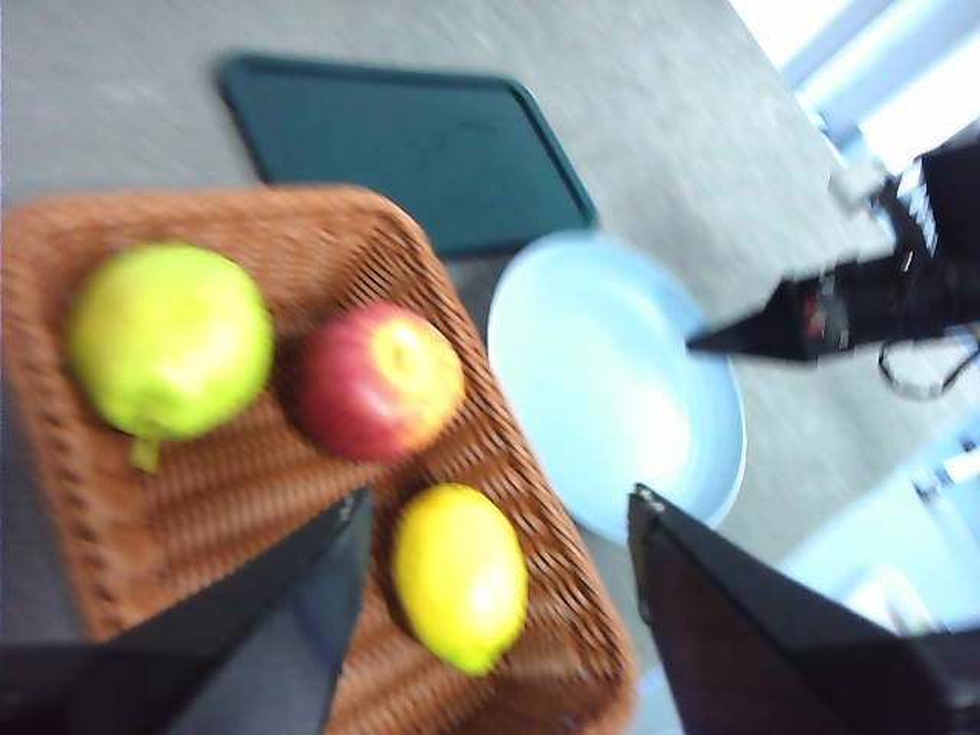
Which way does the lemon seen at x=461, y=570 slide in the picture if it's pulled away from the green pear, left or right?
Right

If the lemon is struck on the side facing toward the green pear, which way does it get knocked from the camera's view, right or left?
Right

Pushing the wicker basket seen at x=144, y=539 from its right side in the image, would it travel toward the middle or the edge of the photo?
The edge

